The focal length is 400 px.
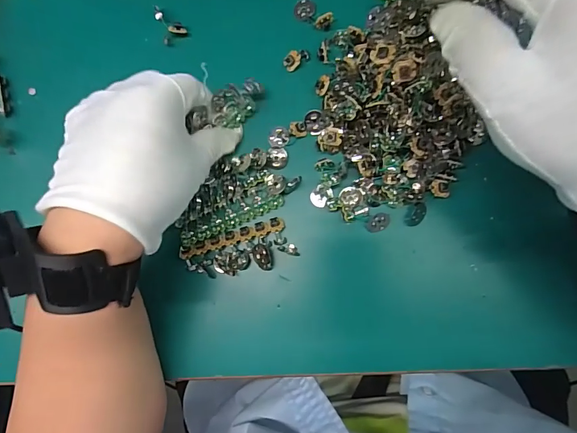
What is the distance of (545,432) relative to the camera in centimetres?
26.8

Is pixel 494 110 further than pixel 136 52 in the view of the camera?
No

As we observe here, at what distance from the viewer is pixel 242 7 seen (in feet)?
1.011

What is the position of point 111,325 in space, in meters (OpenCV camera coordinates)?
(-0.094, 0.058, 0.203)

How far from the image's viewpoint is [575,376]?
43.5 cm

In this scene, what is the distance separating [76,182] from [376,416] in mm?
263

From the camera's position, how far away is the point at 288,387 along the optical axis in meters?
0.321

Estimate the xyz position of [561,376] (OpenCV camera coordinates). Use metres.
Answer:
(0.294, 0.175, 0.437)

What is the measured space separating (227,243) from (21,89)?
0.683 ft

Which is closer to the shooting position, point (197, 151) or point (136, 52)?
point (197, 151)

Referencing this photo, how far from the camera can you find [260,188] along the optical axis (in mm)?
281

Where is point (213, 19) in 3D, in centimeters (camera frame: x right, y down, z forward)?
(-5.8, -14.8, 30.8)

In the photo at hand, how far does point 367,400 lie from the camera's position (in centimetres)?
34.0

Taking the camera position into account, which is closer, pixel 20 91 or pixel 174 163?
pixel 174 163

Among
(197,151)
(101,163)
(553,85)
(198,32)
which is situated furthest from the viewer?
(198,32)

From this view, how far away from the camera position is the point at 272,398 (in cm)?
32.4

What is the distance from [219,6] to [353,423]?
1.074 ft

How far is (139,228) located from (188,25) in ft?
0.607

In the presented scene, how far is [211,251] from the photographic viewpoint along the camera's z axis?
0.278m

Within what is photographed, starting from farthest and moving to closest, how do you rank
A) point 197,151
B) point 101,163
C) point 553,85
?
point 197,151
point 101,163
point 553,85

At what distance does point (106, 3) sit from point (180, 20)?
6.1cm

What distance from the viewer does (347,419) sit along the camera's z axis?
0.298m

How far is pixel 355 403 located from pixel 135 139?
27.4cm
